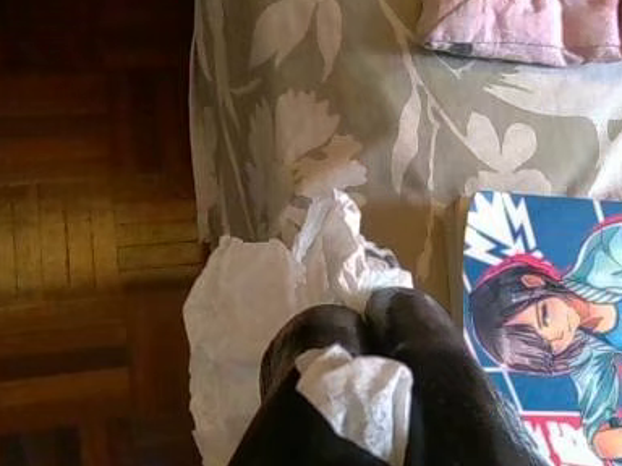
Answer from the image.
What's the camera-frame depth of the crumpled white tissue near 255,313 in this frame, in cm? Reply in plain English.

By my estimate, the crumpled white tissue near 255,313 is 11.6 cm from the camera.

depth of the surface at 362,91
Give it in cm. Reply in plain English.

From the lens, the surface at 362,91 is about 32.7 cm away.

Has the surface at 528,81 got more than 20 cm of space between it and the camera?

Yes.

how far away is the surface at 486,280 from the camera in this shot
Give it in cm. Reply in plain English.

The surface at 486,280 lies at roughly 29.1 cm from the camera.

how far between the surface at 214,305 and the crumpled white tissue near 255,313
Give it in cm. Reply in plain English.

Going straight from the surface at 214,305 to the crumpled white tissue near 255,313 covers 1.2 cm.

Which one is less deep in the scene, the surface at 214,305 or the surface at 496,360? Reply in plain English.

For the surface at 214,305 versus the surface at 496,360, closer to the camera is the surface at 214,305.

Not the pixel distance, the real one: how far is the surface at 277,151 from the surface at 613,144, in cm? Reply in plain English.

The Euclidean distance from the surface at 277,151 to the surface at 613,144 measures 17.4 cm.

